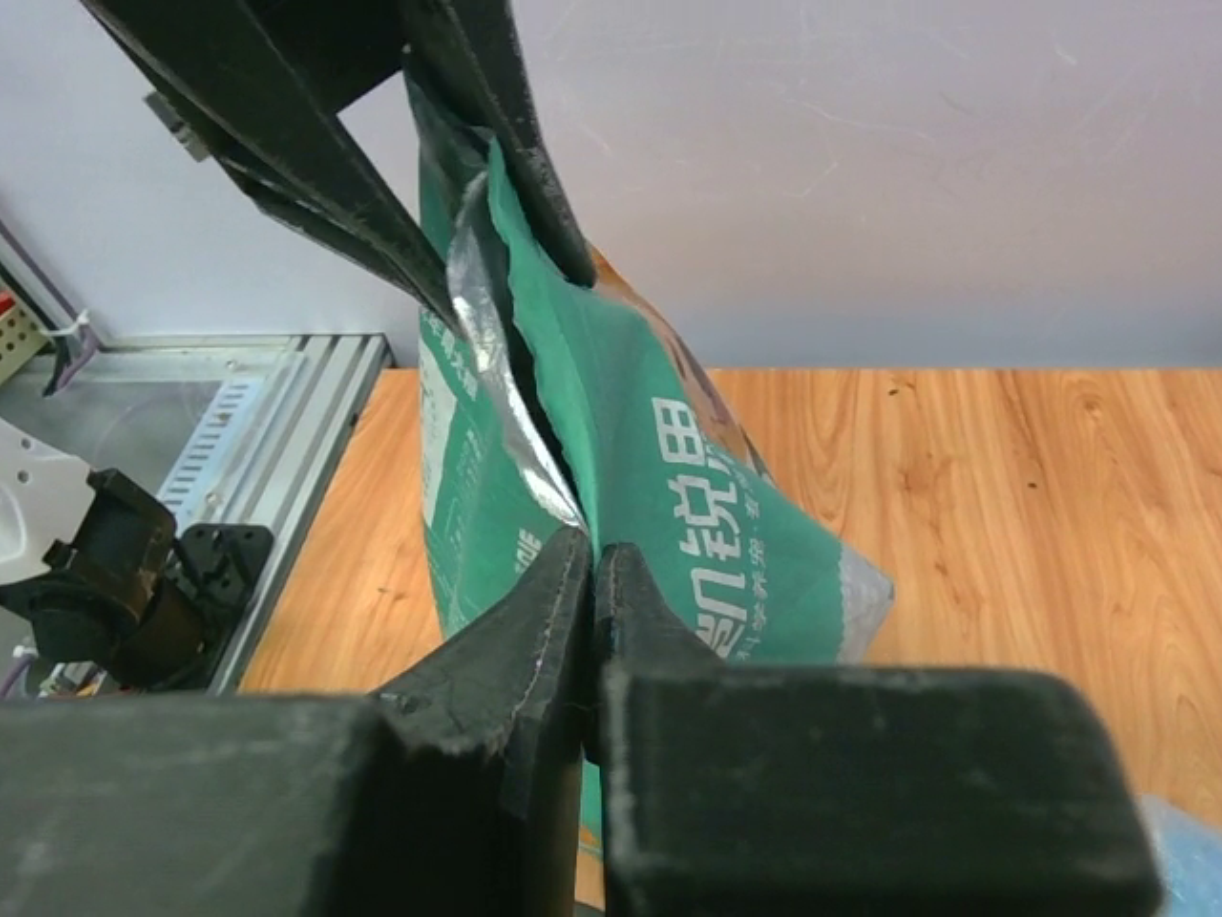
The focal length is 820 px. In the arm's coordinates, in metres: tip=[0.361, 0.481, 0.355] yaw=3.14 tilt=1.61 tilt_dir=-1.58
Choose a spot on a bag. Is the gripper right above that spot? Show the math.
Bag: pixel (585, 434)
Spot straight below the gripper: below the image
Error right in the image ≈ -0.001 m
Error up in the image ≈ 0.022 m
Image right, in the arm's axes = (cos(yaw), sin(yaw)) = (cos(3.14), sin(3.14)) = (-1.000, 0.002)
Image up, in the arm's axes = (-sin(yaw), cos(yaw)) = (-0.002, -1.000)
Move = error right × image right + error up × image up = -0.001 × (-1.000, 0.002) + 0.022 × (-0.002, -1.000) = (0.001, -0.022) m
Target = tip + move = (0.361, 0.481) + (0.001, -0.022) = (0.362, 0.459) m
Length of the move = √(0.001² + (-0.022)²) = 0.022 m
Lined up (within 0.02 m)? 0.022 ≥ 0.02, so no
